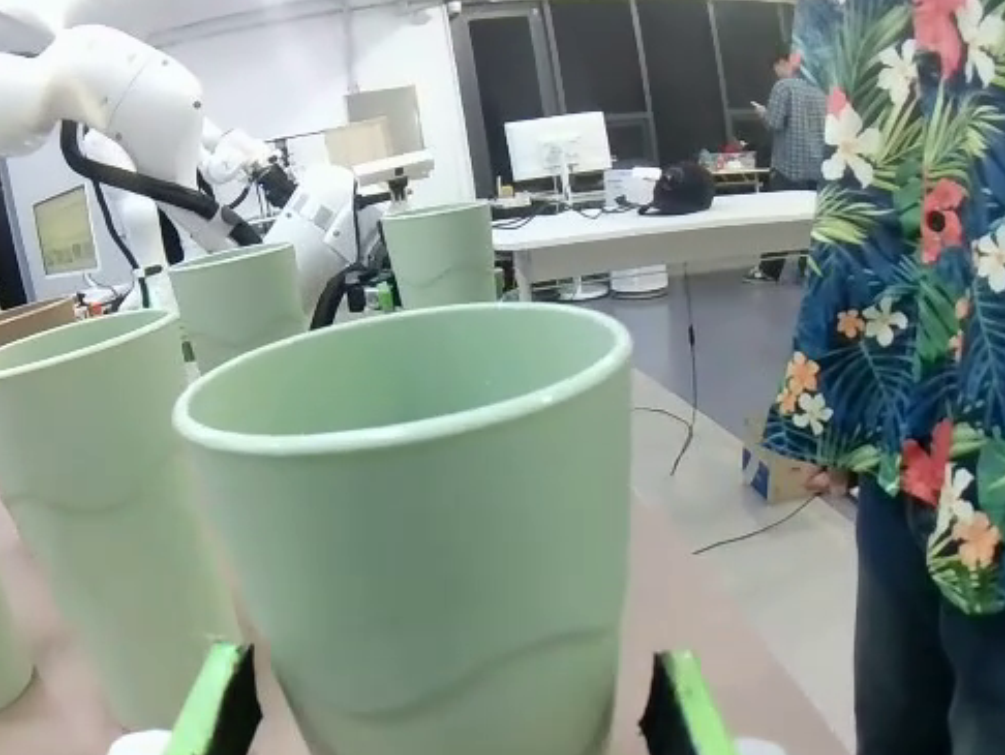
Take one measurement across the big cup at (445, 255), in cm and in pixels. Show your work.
Actual size: about 8.0 cm
Edges: (391, 261), (493, 250)
Apparent size = sqrt((493 - 391)^2 + (261 - 250)^2) = 103 px
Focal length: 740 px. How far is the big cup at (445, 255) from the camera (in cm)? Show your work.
Depth = focal length * actual size / apparent size = 740 * 8.0 / 103 = 57.5 cm
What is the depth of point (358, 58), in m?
5.499
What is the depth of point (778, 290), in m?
4.530
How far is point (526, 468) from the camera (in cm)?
9.1
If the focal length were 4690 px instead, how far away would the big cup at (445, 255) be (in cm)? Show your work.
Depth = focal length * actual size / apparent size = 4690 * 8.0 / 103 = 364.3 cm
